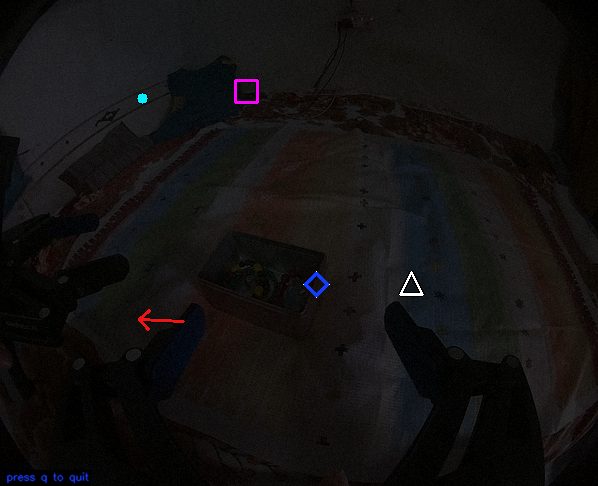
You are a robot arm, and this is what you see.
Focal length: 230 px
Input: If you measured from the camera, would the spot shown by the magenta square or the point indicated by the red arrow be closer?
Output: point indicated by the red arrow
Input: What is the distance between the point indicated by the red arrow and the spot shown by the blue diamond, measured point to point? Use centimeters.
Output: 26.2
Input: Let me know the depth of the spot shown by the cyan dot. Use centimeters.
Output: 76.9
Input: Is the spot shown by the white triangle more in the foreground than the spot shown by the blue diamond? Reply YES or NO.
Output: NO
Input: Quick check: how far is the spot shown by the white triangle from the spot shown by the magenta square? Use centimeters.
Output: 122.5
